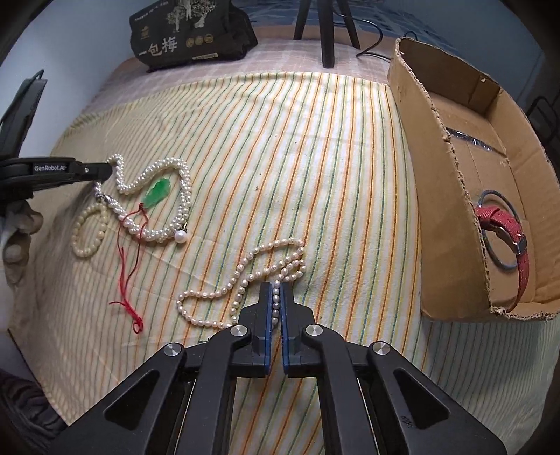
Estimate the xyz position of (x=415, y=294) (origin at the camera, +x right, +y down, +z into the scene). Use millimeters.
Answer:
(85, 38, 107)

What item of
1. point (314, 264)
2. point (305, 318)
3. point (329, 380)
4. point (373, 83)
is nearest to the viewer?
point (329, 380)

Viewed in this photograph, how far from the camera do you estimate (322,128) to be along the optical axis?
159mm

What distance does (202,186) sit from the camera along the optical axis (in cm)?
15.2

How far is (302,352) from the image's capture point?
72 millimetres

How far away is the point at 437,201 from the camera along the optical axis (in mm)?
91

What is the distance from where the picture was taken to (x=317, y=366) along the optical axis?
0.067 metres

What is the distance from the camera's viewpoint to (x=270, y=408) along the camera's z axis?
0.095m

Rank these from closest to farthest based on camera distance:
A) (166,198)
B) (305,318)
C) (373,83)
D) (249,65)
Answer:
(305,318) → (166,198) → (373,83) → (249,65)

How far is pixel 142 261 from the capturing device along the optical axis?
0.450 feet

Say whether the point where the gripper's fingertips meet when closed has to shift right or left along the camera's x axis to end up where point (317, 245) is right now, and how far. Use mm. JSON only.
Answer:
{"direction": "right", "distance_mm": 24}

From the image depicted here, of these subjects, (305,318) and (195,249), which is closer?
(305,318)

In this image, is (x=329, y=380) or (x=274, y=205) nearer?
(x=329, y=380)

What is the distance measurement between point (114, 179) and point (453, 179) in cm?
27.2

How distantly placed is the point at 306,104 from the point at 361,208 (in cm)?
11.4

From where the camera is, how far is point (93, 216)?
6.38 inches

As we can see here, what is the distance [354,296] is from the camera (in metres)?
0.113

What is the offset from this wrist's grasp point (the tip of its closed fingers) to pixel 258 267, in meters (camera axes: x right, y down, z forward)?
(-0.011, -0.016, -0.004)

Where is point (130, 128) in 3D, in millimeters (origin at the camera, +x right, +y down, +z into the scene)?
(-184, -132, 203)

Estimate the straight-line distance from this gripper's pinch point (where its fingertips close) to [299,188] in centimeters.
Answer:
6.9

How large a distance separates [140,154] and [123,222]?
0.079 m

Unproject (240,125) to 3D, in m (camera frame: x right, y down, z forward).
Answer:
(-0.030, -0.094, 0.171)

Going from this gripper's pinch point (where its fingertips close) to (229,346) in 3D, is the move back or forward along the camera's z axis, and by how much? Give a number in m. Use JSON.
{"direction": "back", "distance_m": 0.060}

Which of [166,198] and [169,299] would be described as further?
[166,198]

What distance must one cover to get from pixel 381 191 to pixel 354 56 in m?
0.245

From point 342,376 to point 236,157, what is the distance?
0.508 ft

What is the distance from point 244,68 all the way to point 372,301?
0.294 meters
